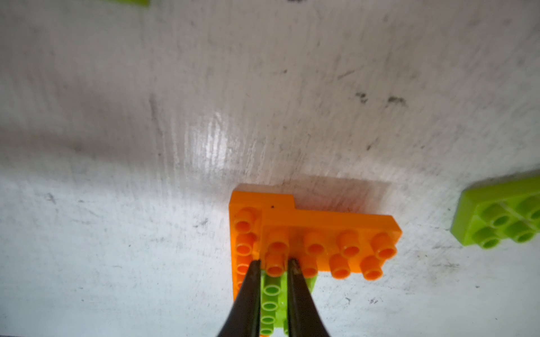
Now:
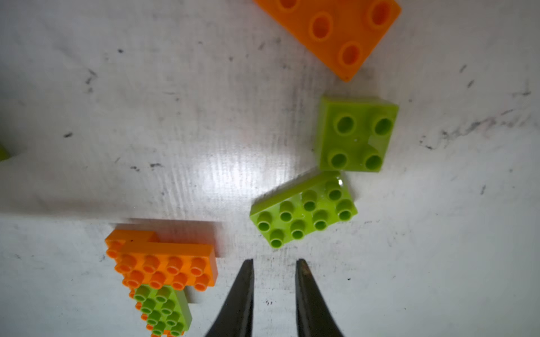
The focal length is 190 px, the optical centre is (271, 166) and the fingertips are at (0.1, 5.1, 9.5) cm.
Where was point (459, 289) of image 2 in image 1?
out of view
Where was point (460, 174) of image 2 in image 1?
out of view
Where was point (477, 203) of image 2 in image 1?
out of view
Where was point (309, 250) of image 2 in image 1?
[470, 253]
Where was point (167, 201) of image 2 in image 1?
[365, 160]
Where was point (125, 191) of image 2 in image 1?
[316, 130]
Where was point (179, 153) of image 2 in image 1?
[445, 91]
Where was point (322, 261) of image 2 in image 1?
[472, 265]
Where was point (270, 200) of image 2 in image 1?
[505, 188]
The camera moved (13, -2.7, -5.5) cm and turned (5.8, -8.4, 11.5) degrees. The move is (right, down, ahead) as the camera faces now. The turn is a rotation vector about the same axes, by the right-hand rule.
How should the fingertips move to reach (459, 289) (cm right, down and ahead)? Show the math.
Match in image 1: out of view, so can't triangulate
Estimated depth ~ 17.8 cm
Right of the camera ~ 17.8 cm
Down from the camera ~ 10.9 cm
Offset = (right, down, depth) - fingertips = (17.8, 10.9, 17.8) - (0.1, 5.1, 9.5) = (17.7, 5.8, 8.3) cm
Would closing now pinch that exact spot? no
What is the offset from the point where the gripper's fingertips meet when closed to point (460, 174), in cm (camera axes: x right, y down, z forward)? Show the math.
Match in image 1: out of view, so can't triangulate
Estimated depth ~ 12.7 cm
Right of the camera = (x - centre x) * depth / focal length = (460 - 271) * 12.7 / 190 = 12.6 cm
Down from the camera = (y - centre y) * depth / focal length = (174 - 166) * 12.7 / 190 = 0.5 cm
Offset = (right, down, depth) - fingertips = (12.6, 0.5, 12.7) - (0.1, 5.1, 9.5) = (12.5, -4.6, 3.2) cm
Would closing now pinch that exact spot? no
